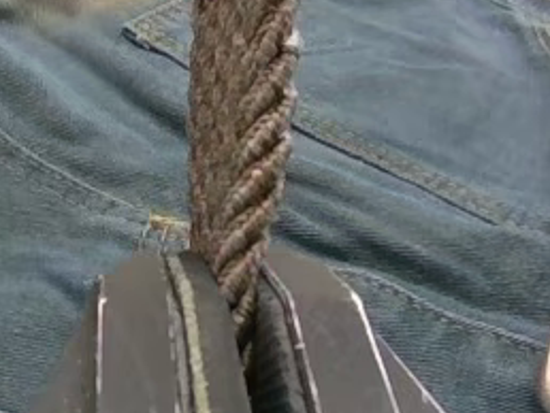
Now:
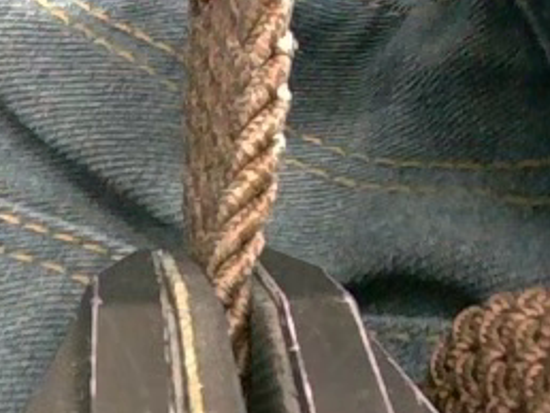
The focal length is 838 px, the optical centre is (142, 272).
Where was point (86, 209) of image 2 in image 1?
out of view
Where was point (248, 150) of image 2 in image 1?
moved
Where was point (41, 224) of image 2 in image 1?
out of view
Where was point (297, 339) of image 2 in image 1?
on the gripper
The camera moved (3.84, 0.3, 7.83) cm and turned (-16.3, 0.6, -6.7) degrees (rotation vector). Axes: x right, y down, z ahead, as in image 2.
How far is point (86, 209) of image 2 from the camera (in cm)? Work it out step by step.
Same point in image 1: out of view, so can't triangulate
Depth ≈ 12.0 cm
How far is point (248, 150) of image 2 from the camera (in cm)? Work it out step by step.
Same point in image 1: it moved, so can't triangulate
Depth ≈ 7.8 cm
